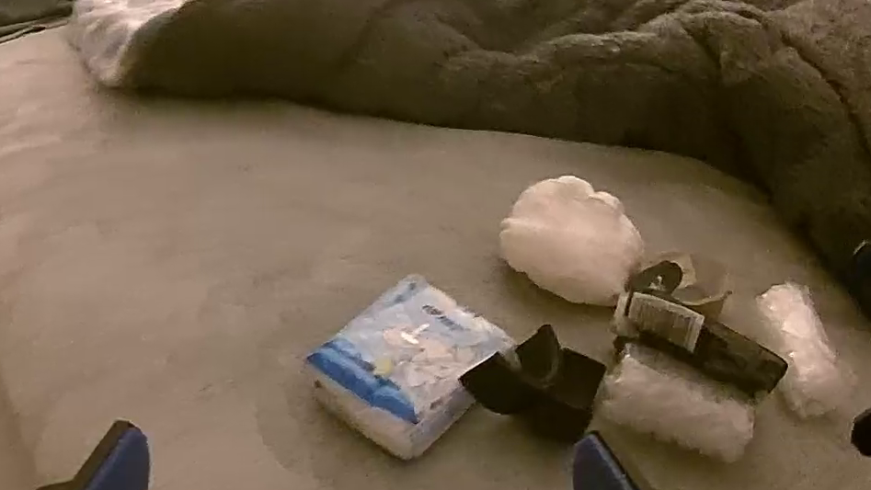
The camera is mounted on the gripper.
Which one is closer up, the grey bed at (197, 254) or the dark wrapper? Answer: The dark wrapper is closest.
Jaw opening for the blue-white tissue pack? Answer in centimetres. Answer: About 5.8 cm across.
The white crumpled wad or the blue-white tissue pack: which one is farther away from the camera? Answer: The white crumpled wad lies farther out.
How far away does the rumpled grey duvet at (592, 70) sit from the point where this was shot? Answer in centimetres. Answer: Roughly 36.5 cm from the viewpoint.
